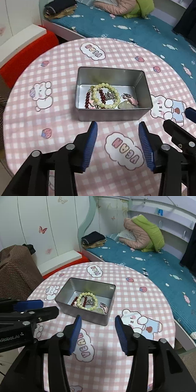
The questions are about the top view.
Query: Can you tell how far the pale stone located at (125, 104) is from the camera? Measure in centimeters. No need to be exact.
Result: 27 cm
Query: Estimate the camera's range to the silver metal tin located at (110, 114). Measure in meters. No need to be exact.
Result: 0.22 m
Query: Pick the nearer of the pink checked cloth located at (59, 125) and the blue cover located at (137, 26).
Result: the pink checked cloth
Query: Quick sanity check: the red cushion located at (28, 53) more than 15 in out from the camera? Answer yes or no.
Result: yes
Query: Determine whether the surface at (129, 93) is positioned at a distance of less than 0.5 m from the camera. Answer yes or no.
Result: yes
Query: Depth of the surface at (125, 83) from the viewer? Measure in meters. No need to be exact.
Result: 0.30 m
